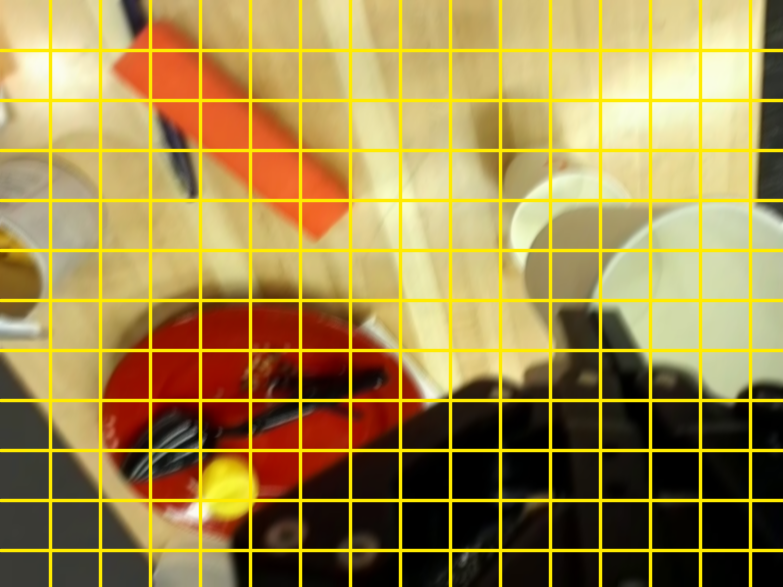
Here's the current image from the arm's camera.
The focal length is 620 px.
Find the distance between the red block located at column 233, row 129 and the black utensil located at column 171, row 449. roughly 27.9 cm
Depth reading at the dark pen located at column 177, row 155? roughly 40.1 cm
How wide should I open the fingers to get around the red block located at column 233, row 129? roughly 4.3 cm
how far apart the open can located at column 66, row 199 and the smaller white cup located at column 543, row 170 roughly 29.7 cm
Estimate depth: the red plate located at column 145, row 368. roughly 46.4 cm
